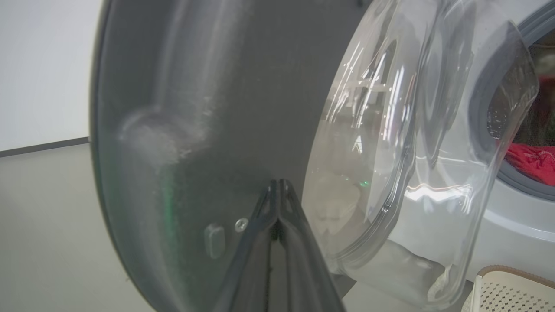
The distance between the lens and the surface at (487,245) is 18.1 in.
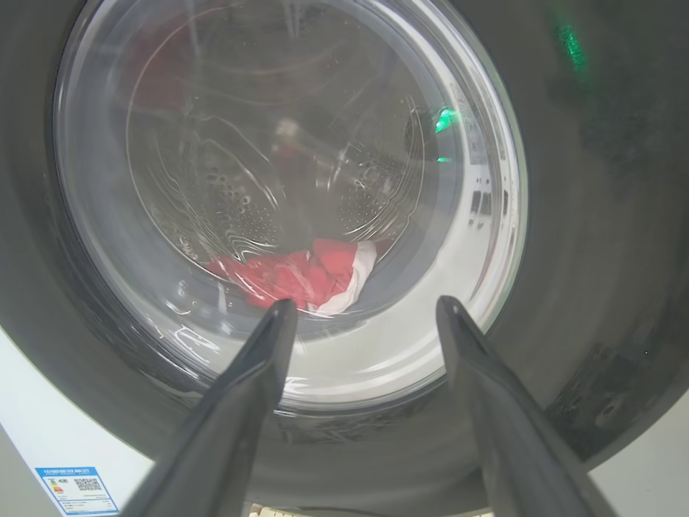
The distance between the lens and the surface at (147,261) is 13.5 in.
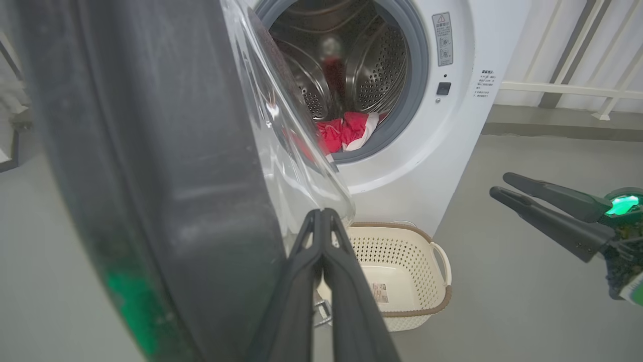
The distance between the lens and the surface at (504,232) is 32.9 in.
